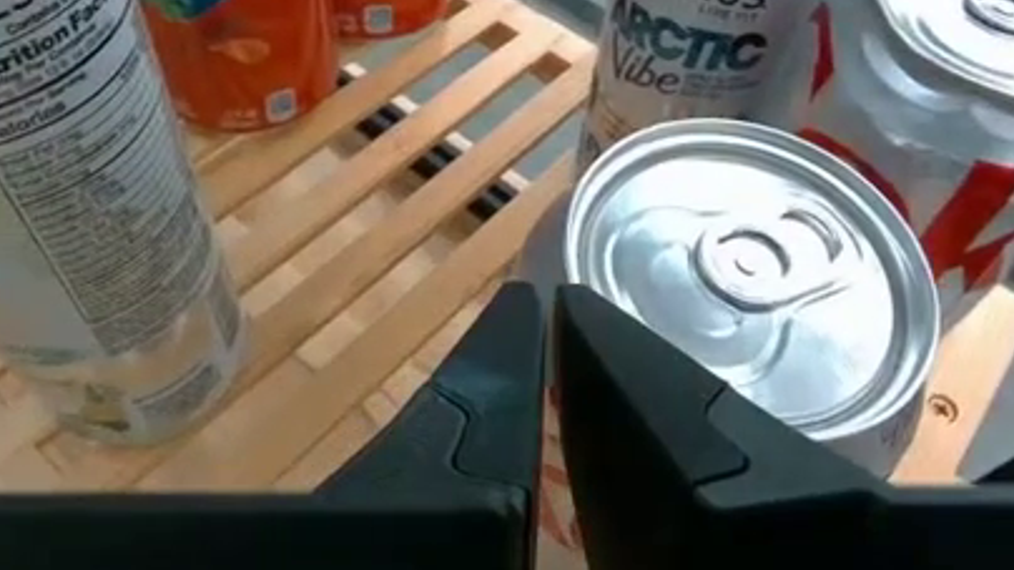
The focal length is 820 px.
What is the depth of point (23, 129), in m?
0.13
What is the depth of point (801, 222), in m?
0.12
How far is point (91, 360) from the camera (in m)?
0.18
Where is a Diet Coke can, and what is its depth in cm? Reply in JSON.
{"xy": [970, 94], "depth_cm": 14.7}
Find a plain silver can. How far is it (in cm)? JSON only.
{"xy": [756, 285], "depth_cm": 11.3}
